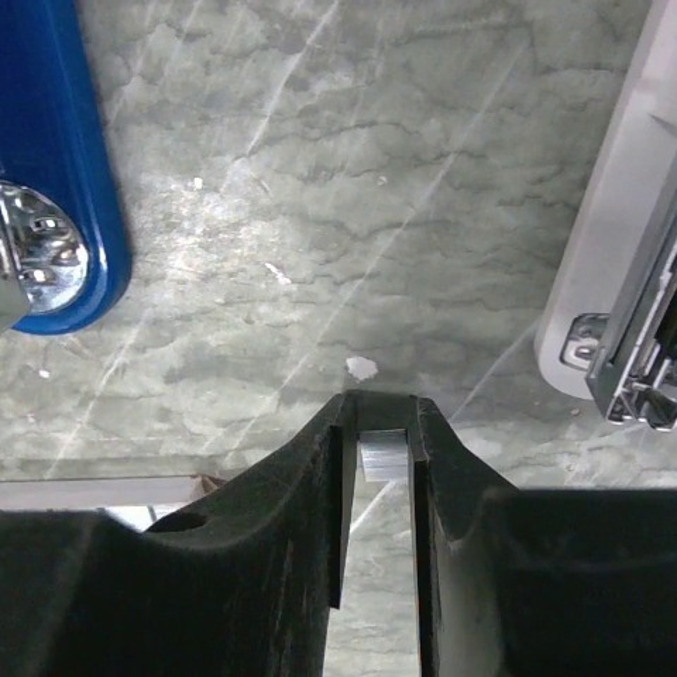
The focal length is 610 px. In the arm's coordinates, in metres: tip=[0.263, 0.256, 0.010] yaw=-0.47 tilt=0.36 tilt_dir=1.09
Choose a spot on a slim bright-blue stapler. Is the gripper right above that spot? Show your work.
Slim bright-blue stapler: at (37, 141)
Going straight down, the gripper lands at: (382, 412)
Gap right in the picture: about -0.062 m
Gap up in the picture: about 0.066 m
Picture right, in the arm's axes = (cos(yaw), sin(yaw)) = (cos(-0.47), sin(-0.47)) = (0.892, -0.453)
Picture up, in the arm's axes = (-sin(yaw), cos(yaw)) = (0.453, 0.892)
Move = gap right * picture right + gap up * picture up = -0.062 * (0.892, -0.453) + 0.066 * (0.453, 0.892) = (-0.025, 0.087) m
New position = tip + move = (0.263, 0.256) + (-0.025, 0.087) = (0.238, 0.343) m
Length of the move = sqrt((-0.025)^2 + 0.087^2) = 0.091 m
Lined up (within 0.02 m)? 0.091 >= 0.02, so no
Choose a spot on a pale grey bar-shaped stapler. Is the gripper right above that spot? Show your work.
Pale grey bar-shaped stapler: at (672, 226)
Going straight down, the gripper lands at: (382, 412)
Gap right in the picture: about 0.051 m
Gap up in the picture: about 0.055 m
Picture right, in the arm's axes = (cos(yaw), sin(yaw)) = (cos(-0.47), sin(-0.47)) = (0.892, -0.453)
Picture up, in the arm's axes = (-sin(yaw), cos(yaw)) = (0.453, 0.892)
Move = gap right * picture right + gap up * picture up = 0.051 * (0.892, -0.453) + 0.055 * (0.453, 0.892) = (0.070, 0.026) m
New position = tip + move = (0.263, 0.256) + (0.070, 0.026) = (0.333, 0.282) m
Length of the move = sqrt(0.070^2 + 0.026^2) = 0.075 m
Lined up (within 0.02 m)? 0.075 >= 0.02, so no
